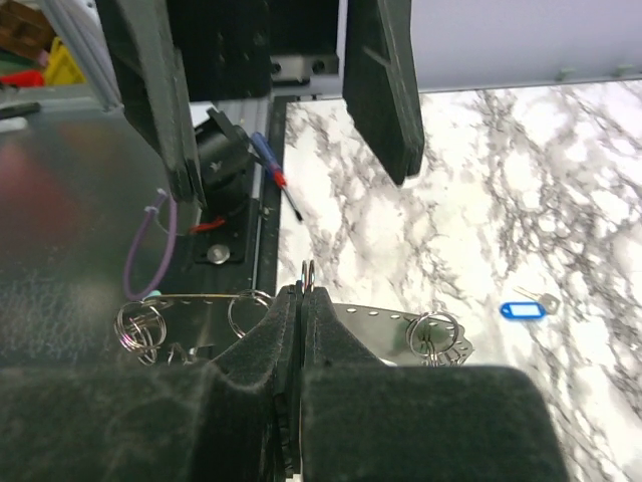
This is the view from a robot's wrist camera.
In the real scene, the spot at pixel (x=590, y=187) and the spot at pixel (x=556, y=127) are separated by 12.8 cm, point to point.
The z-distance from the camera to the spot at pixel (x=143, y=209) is 58.3 cm.
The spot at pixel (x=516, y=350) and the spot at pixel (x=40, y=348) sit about 56.0 cm from each other.
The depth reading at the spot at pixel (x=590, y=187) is 54.9 cm.
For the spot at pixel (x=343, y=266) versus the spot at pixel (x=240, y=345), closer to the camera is the spot at pixel (x=240, y=345).
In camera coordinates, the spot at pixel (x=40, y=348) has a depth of 47.4 cm.
